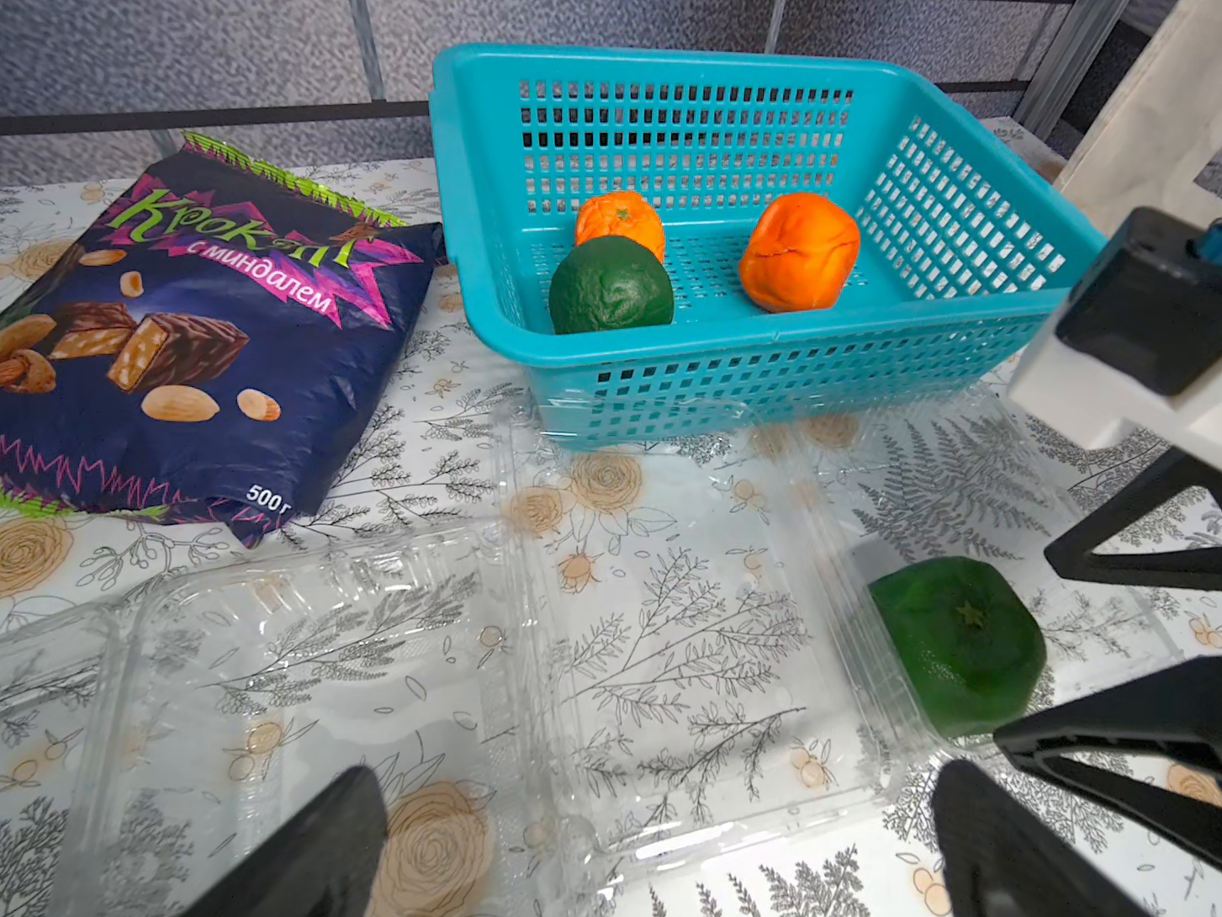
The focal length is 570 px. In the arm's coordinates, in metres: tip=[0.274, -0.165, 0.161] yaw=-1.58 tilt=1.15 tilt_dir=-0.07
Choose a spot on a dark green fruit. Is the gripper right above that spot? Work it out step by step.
Dark green fruit: pixel (611, 284)
Where the gripper would land: (598, 875)
Error right in the image ≈ -0.010 m (measured in the arm's xy plane; from this camera angle, the point appears right of the landing spot)
Error up in the image ≈ 0.232 m
Image right, in the arm's axes = (cos(yaw), sin(yaw)) = (cos(-1.58), sin(-1.58)) = (-0.009, -1.000)
Image up, in the arm's axes = (-sin(yaw), cos(yaw)) = (1.000, -0.009)
Move = error right × image right + error up × image up = -0.010 × (-0.009, -1.000) + 0.232 × (1.000, -0.009) = (0.232, 0.008) m
Goal = tip + move = (0.274, -0.165) + (0.232, 0.008) = (0.506, -0.157) m
Distance to move = √(0.232² + 0.008²) = 0.232 m
Lined up (within 0.02 m)? 0.232 ≥ 0.02, so no
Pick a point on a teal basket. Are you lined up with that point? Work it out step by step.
Teal basket: pixel (706, 129)
Where the gripper would land: (598, 875)
Error right in the image ≈ 0.049 m
Error up in the image ≈ 0.403 m
Image right, in the arm's axes = (cos(yaw), sin(yaw)) = (cos(-1.58), sin(-1.58)) = (-0.009, -1.000)
Image up, in the arm's axes = (-sin(yaw), cos(yaw)) = (1.000, -0.009)
Move = error right × image right + error up × image up = 0.049 × (-0.009, -1.000) + 0.403 × (1.000, -0.009) = (0.403, -0.053) m
Goal = tip + move = (0.274, -0.165) + (0.403, -0.053) = (0.677, -0.218) m
Distance to move = √(0.403² + (-0.053)²) = 0.406 m
Lined up (within 0.02 m)? 0.406 ≥ 0.02, so no
